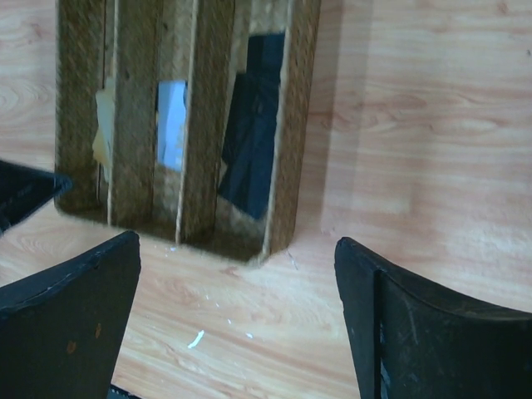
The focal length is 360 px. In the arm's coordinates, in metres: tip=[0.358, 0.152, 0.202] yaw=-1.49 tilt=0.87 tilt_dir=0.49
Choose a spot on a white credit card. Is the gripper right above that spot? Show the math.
White credit card: at (172, 89)
Going straight down, the gripper lands at: (336, 199)
Gap right in the image: about -0.168 m
Gap up in the image: about 0.109 m
Image right, in the arm's axes = (cos(yaw), sin(yaw)) = (cos(-1.49), sin(-1.49)) = (0.081, -0.997)
Image up, in the arm's axes = (-sin(yaw), cos(yaw)) = (0.997, 0.081)
Move = gap right * image right + gap up * image up = -0.168 * (0.081, -0.997) + 0.109 * (0.997, 0.081) = (0.095, 0.176) m
Goal = tip + move = (0.358, 0.152) + (0.095, 0.176) = (0.453, 0.328) m
Distance to move = sqrt(0.095^2 + 0.176^2) = 0.200 m
Lined up (within 0.02 m)? 0.200 >= 0.02, so no
